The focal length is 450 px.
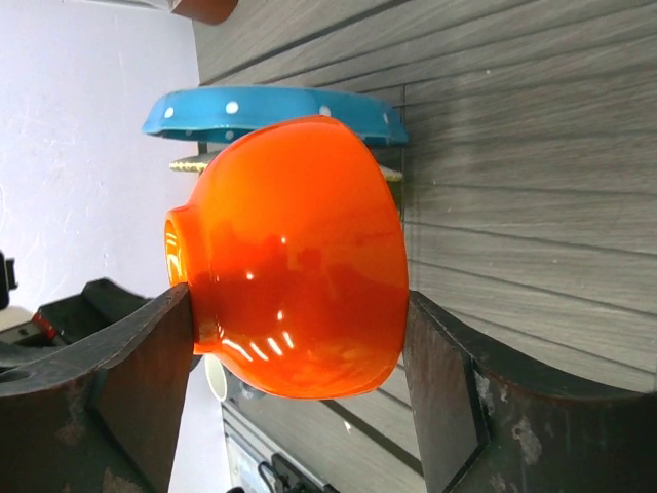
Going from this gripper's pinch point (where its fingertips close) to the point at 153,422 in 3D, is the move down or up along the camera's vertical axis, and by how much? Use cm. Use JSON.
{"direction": "down", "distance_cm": 2.4}

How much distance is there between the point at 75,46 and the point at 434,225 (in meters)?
0.646

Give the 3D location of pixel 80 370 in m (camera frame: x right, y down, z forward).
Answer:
(-0.044, 0.022, 0.076)

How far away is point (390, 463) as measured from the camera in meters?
0.453

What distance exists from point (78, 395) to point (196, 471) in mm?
886

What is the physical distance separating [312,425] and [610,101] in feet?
1.577

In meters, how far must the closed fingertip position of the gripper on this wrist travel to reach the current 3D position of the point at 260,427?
0.636

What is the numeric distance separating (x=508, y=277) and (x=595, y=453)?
0.274 meters

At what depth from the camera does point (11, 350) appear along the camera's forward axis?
0.213m

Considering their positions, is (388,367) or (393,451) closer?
(388,367)

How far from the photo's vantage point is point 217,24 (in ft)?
2.034

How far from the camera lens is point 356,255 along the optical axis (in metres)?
0.131

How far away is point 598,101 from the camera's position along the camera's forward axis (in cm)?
25.3

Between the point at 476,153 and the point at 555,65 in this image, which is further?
the point at 476,153

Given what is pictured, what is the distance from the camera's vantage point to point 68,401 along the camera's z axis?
6.5 cm

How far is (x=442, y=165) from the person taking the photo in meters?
0.345

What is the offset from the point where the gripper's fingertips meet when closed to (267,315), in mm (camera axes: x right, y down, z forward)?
(-8, 3, -18)

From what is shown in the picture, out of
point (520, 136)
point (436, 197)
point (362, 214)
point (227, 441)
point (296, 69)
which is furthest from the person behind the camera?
point (227, 441)

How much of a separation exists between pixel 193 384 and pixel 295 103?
27.82 inches

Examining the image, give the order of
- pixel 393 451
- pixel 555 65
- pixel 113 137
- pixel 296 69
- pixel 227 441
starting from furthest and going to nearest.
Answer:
pixel 227 441 > pixel 113 137 > pixel 296 69 > pixel 393 451 > pixel 555 65

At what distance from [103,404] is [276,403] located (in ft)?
1.990

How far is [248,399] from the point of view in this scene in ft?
2.407

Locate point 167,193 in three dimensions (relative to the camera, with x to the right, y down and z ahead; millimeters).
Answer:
(-285, -94, 772)

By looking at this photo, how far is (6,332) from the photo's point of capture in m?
0.256

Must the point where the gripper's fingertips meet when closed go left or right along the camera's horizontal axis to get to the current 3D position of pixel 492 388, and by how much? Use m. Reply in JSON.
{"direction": "right", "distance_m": 0.039}

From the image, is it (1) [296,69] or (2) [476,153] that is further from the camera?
(1) [296,69]

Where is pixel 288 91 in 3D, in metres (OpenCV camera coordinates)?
(-0.023, -0.089, 0.254)
